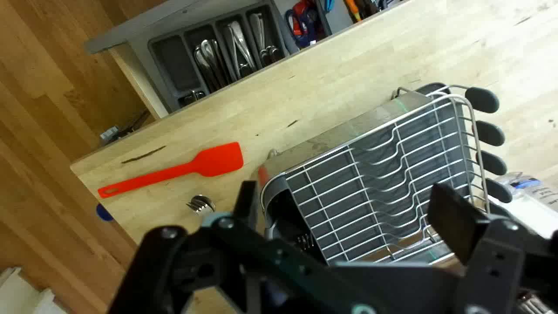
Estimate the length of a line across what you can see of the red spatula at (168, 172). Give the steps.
True size ≈ 26.3 cm
Opposite edges: (97, 191), (242, 154)
Size in pixels = √((242 - 97)² + (191 - 154)²) = 150 px
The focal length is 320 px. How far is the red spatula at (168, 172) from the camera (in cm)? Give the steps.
Distance from the camera = focal length × true size / size in pixels = 320 × 26.3 / 150 = 56.1 cm
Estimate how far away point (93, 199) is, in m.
1.54
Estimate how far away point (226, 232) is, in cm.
10.9
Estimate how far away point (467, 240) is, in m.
0.13
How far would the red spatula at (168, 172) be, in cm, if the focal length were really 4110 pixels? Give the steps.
Distance from the camera = focal length × true size / size in pixels = 4110 × 26.3 / 150 = 720.6 cm
